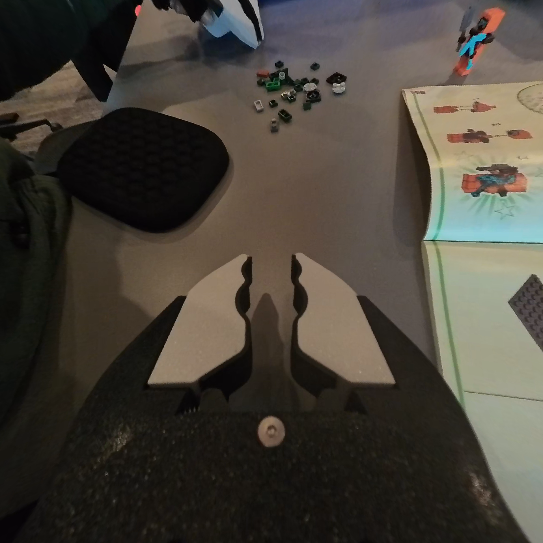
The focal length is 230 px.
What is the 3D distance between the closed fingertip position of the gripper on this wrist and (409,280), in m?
0.104

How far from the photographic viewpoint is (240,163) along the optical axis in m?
0.235

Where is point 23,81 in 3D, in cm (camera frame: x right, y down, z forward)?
(-30.7, -23.5, 28.2)

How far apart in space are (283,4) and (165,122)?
0.296 meters

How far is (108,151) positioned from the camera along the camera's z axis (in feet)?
0.789

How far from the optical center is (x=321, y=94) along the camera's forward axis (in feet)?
0.847

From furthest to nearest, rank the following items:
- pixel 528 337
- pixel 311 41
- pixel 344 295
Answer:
pixel 311 41 → pixel 528 337 → pixel 344 295

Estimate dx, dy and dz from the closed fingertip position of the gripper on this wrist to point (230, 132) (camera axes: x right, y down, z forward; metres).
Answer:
(-0.046, -0.147, 0.111)

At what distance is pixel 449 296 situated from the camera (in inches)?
6.07

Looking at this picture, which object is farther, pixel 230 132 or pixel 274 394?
pixel 230 132

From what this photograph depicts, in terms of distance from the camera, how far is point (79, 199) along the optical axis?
0.239 meters

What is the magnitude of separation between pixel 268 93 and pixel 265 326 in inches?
10.76

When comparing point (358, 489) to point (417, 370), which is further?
point (417, 370)

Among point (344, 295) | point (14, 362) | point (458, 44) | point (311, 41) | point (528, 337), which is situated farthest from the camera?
point (311, 41)

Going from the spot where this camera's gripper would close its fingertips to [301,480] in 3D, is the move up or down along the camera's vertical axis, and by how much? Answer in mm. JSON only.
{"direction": "down", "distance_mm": 48}

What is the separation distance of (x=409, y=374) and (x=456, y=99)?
28.1cm

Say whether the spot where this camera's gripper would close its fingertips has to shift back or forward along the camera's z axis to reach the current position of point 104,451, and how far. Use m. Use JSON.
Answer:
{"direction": "back", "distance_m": 0.094}

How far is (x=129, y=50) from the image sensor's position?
0.359m

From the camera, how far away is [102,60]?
0.901 metres

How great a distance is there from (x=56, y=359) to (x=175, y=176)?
0.181 metres

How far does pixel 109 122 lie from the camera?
0.858ft

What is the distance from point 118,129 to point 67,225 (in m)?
0.120

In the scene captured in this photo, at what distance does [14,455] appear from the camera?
0.157 m

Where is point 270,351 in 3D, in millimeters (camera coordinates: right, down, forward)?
(0, 56, 161)

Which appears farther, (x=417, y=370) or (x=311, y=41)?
(x=311, y=41)

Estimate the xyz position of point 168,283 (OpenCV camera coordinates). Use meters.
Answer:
(-0.087, 0.010, 0.192)
